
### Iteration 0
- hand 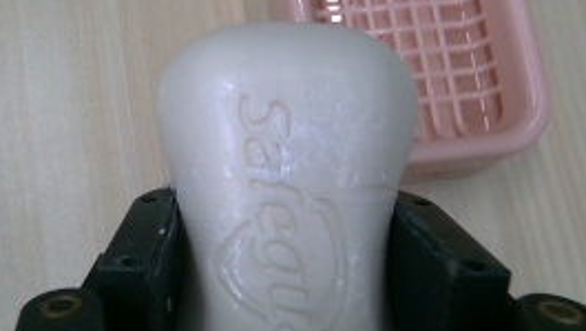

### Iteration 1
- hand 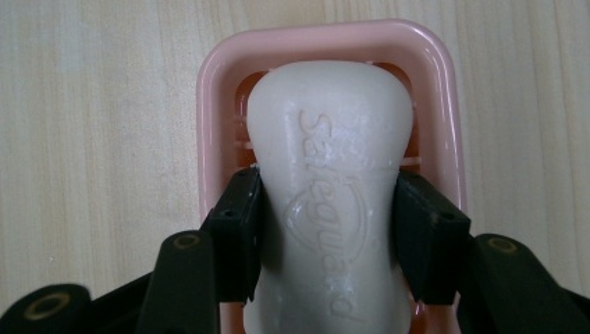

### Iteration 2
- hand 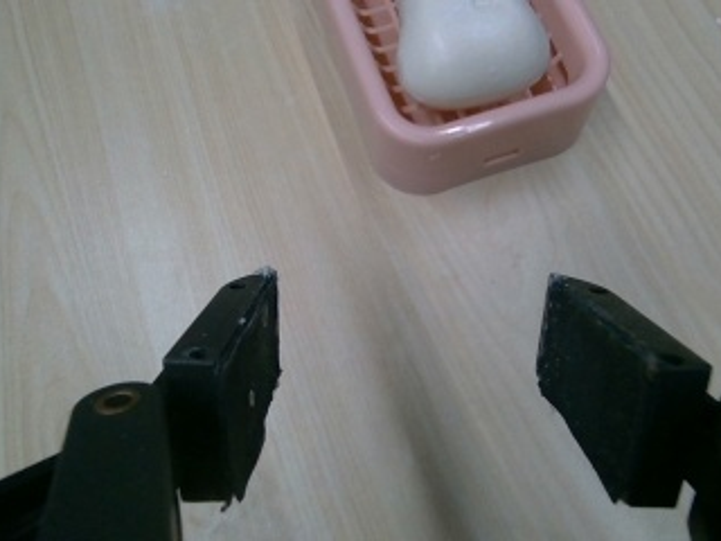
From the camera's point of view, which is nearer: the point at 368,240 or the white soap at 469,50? The white soap at 469,50 is nearer.
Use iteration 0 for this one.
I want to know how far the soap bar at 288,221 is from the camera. Maybe 7.1 centimetres.
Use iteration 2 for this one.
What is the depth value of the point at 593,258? Roughly 18.0 centimetres from the viewpoint.
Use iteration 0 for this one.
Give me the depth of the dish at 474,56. Looks like 19.3 centimetres.
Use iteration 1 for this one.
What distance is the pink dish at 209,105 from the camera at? Roughly 9.9 centimetres from the viewpoint.
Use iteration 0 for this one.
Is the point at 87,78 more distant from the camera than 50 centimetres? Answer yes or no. No.
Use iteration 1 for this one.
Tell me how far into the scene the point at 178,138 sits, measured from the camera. 13.3 centimetres or so.
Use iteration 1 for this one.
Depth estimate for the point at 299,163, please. It's about 7.3 centimetres away.
